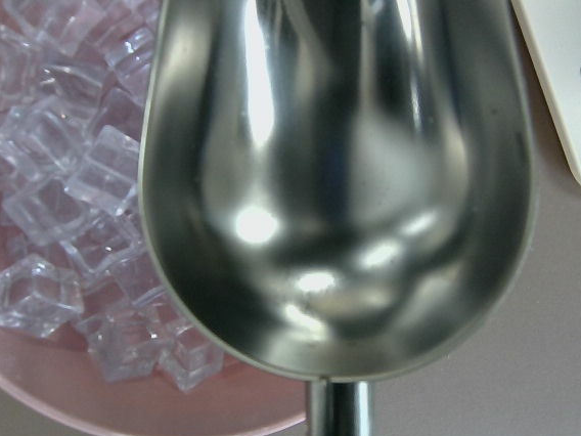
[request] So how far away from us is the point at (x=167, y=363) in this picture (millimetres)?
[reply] roughly 189 mm
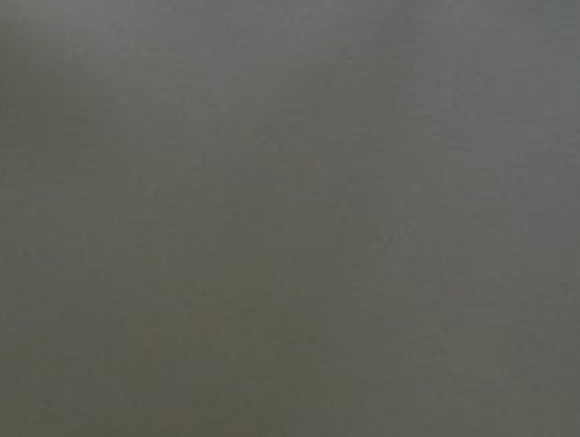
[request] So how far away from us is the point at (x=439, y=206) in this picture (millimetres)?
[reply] roughly 314 mm
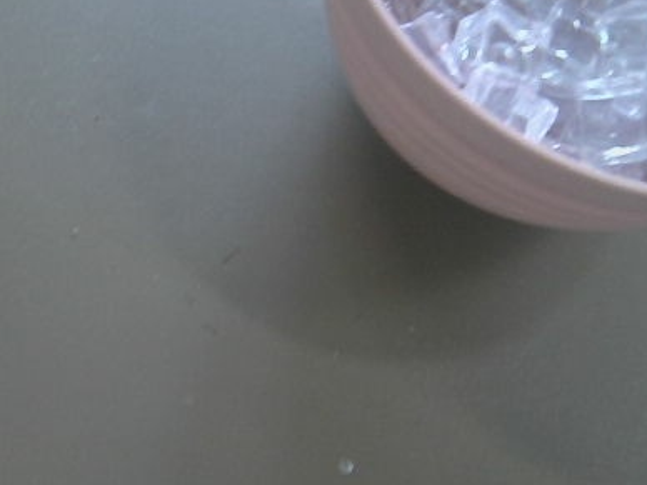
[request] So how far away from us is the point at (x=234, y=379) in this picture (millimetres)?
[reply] roughly 263 mm
